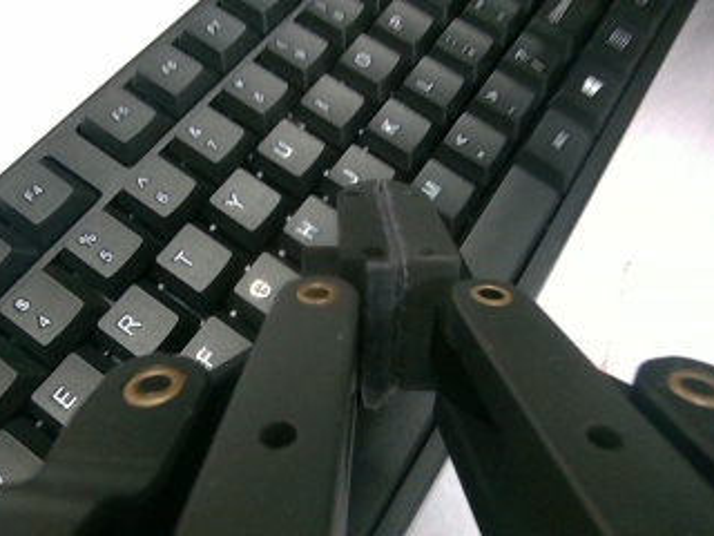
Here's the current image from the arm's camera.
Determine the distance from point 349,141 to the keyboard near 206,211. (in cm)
Around 4.3 centimeters.
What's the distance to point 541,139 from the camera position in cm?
About 13.7 centimeters.
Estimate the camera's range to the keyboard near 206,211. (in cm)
I'd estimate 11.8 centimeters.
